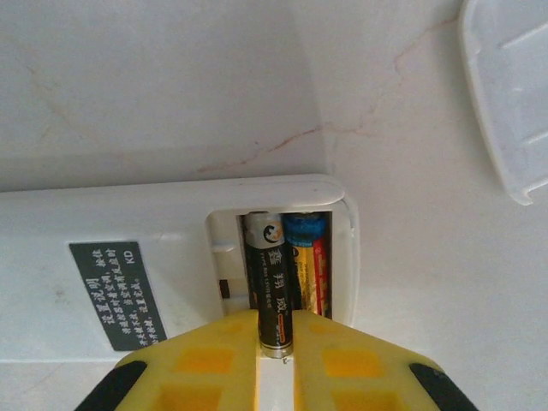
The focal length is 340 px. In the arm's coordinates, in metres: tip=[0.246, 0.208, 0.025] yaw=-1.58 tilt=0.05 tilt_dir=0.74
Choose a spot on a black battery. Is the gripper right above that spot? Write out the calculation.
Black battery: at (267, 266)
Going straight down, the gripper lands at: (277, 325)
Offset right in the picture ~ -0.003 m
Offset up in the picture ~ 0.021 m
Picture right, in the arm's axes = (cos(yaw), sin(yaw)) = (cos(-1.58), sin(-1.58)) = (-0.009, -1.000)
Picture up, in the arm's axes = (-sin(yaw), cos(yaw)) = (1.000, -0.009)
Move = offset right * picture right + offset up * picture up = -0.003 * (-0.009, -1.000) + 0.021 * (1.000, -0.009) = (0.021, 0.003) m
Target = tip + move = (0.246, 0.208) + (0.021, 0.003) = (0.267, 0.211) m
Length of the move = sqrt(0.021**2 + 0.003**2) = 0.021 m
Lined up (within 0.02 m)? 0.021 >= 0.02, so no
